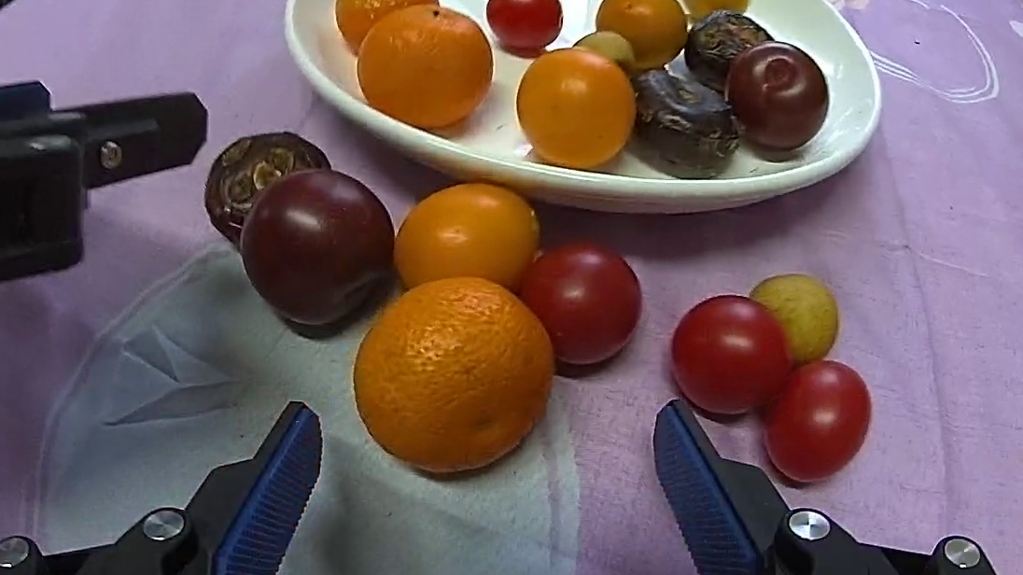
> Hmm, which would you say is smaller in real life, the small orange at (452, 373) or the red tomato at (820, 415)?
The red tomato.
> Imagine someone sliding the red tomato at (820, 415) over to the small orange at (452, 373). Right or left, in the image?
Left.
